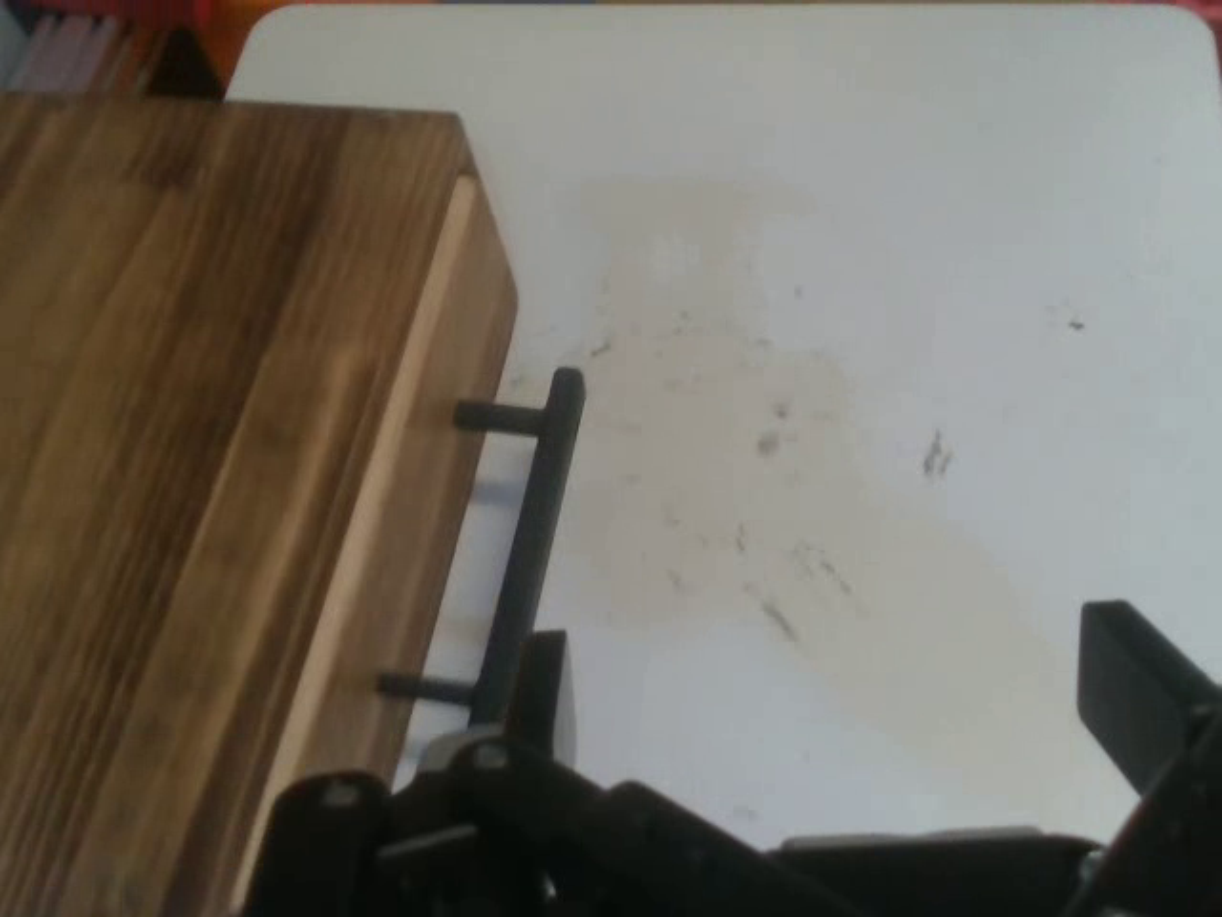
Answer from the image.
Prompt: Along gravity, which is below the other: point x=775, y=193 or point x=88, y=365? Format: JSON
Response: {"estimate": "point x=775, y=193"}

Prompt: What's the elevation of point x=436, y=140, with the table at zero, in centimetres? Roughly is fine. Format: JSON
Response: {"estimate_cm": 13}

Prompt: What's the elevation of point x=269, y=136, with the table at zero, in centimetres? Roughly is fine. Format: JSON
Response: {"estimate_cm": 14}

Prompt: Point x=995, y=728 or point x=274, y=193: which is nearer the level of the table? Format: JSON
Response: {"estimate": "point x=995, y=728"}

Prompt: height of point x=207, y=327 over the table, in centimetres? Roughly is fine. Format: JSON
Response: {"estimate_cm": 14}

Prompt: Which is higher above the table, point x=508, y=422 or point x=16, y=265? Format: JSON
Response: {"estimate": "point x=16, y=265"}

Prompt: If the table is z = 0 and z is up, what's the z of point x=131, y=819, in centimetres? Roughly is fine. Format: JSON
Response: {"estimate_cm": 13}

